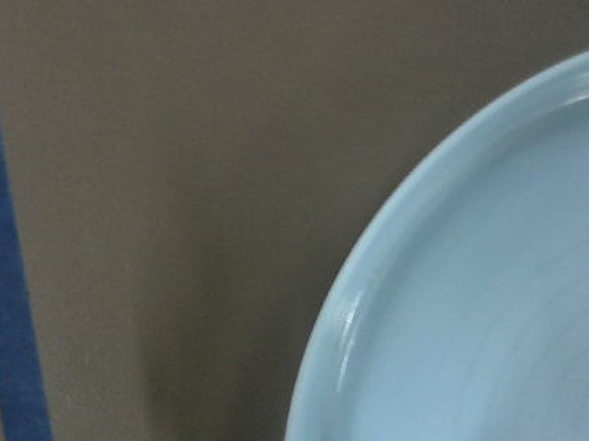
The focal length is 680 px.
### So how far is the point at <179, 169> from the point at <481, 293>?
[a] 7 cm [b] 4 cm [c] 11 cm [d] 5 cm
[a] 7 cm

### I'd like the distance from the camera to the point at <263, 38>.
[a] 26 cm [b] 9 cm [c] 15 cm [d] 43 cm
[c] 15 cm

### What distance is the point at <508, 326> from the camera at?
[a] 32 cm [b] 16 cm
[b] 16 cm

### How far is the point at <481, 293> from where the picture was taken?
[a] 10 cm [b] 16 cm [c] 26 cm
[b] 16 cm

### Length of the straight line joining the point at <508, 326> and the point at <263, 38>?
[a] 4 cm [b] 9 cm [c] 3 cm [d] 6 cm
[b] 9 cm

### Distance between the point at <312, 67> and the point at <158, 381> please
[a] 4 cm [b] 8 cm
[b] 8 cm

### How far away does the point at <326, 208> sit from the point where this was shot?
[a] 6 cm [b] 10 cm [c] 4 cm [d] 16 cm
[d] 16 cm

